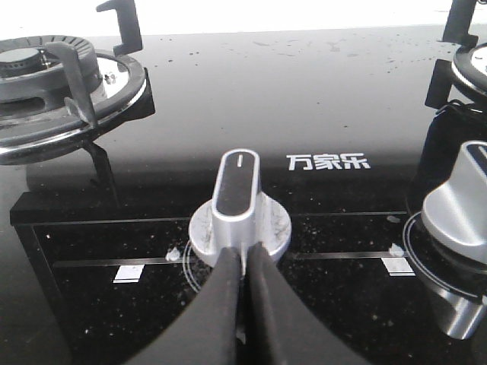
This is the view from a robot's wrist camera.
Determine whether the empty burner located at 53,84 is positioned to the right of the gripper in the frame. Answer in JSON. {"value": false}
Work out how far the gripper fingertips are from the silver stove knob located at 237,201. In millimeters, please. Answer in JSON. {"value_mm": 30}
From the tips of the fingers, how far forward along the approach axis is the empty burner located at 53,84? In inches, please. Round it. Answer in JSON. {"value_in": 7}
